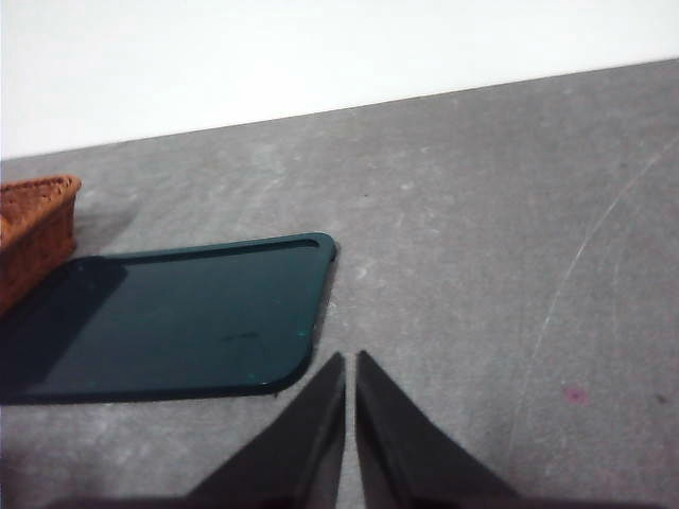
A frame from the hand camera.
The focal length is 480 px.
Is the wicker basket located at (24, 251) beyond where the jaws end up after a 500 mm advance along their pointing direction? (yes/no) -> No
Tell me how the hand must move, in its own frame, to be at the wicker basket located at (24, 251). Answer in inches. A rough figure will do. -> 11 in left / 3 in down / 11 in forward
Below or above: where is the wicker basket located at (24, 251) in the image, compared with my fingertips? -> Above
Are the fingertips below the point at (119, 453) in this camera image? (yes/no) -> No
